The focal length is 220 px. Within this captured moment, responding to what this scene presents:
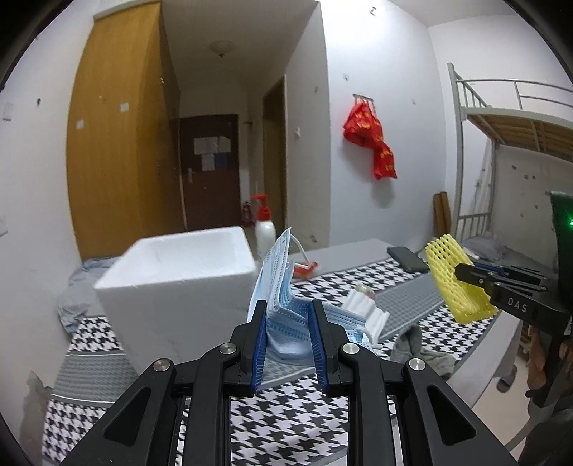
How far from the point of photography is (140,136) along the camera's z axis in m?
1.070

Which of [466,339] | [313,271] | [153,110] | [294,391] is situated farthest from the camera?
[153,110]

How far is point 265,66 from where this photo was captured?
220.0 centimetres

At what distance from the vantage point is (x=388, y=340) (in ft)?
1.002

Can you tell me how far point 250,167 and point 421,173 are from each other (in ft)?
8.820

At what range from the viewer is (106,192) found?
1008 mm

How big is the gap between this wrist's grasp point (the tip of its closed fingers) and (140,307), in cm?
15.2

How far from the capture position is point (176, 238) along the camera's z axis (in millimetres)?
314

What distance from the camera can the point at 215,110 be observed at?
311.7cm

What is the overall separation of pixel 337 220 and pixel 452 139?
1783 mm

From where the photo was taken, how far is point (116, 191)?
1035mm

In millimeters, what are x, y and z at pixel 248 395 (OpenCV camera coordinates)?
(-14, 53, 66)

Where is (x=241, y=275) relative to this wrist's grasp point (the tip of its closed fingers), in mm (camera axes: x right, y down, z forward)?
(-42, -11, 67)

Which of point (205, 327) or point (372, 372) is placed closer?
point (372, 372)

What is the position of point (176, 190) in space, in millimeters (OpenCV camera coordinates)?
(-1583, -839, 2749)

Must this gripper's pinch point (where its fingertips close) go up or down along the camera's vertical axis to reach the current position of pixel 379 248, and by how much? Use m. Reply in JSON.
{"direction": "up", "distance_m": 0.038}

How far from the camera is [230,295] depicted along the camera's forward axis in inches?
7.87

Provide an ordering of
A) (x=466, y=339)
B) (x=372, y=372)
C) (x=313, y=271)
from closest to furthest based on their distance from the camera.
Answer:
(x=372, y=372), (x=466, y=339), (x=313, y=271)

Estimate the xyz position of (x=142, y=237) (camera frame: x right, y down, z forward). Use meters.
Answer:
(-0.941, -0.078, 1.199)

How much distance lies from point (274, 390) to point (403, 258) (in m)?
0.506

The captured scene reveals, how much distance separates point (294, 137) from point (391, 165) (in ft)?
2.985

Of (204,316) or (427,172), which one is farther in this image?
(427,172)

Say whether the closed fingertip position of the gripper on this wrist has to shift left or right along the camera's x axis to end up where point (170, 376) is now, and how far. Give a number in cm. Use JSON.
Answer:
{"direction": "left", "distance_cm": 4.1}

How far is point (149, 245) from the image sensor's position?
0.981 feet

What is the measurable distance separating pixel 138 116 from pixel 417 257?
1.625 meters

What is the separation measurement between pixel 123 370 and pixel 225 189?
375.3 cm

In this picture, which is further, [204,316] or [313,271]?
[313,271]
